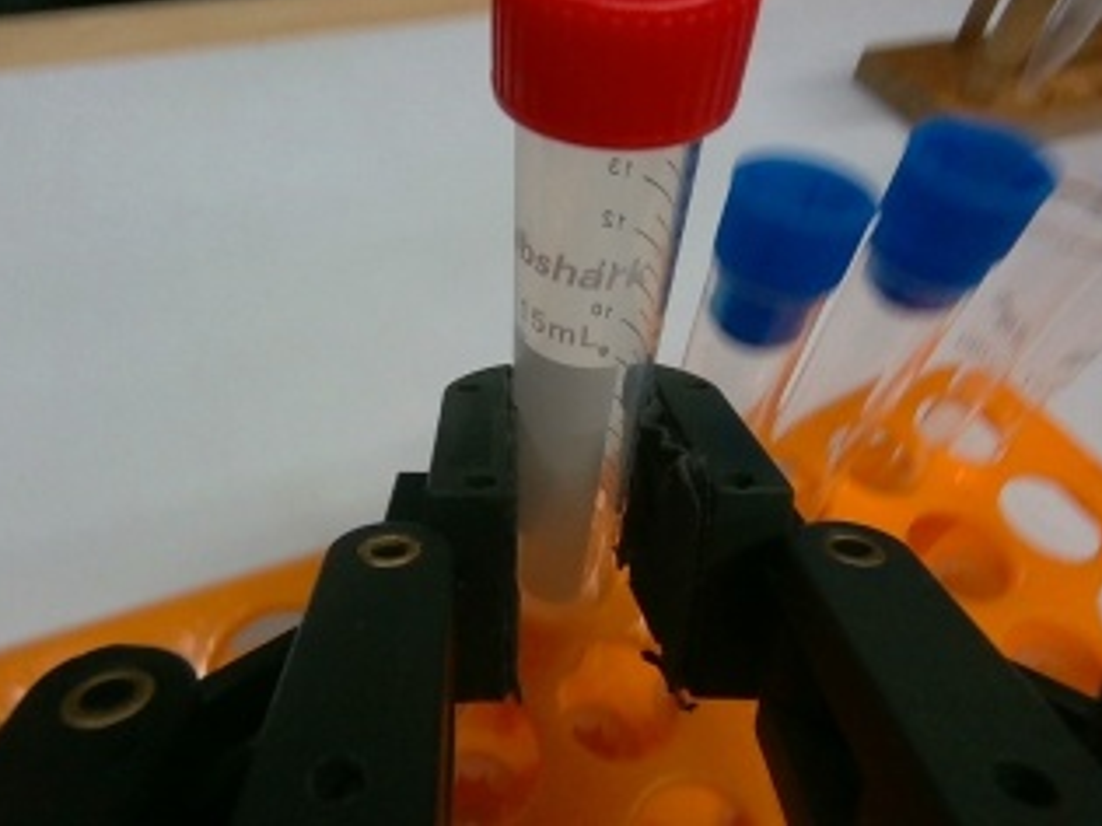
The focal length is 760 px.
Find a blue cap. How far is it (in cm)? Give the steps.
Location: (799, 208)
Edge pixels: (721, 222), (837, 280)
Span in the image = √((837 - 721)² + (280 - 222)²) = 130 px
True span ≈ 1.4 cm
Depth = focal length · true span / span in the image = 760 · 1.4 / 130 = 8.2 cm
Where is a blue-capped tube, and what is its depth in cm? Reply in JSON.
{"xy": [970, 187], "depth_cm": 8.2}
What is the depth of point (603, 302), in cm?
6.5
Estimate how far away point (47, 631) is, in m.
0.163
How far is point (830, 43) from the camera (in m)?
0.364
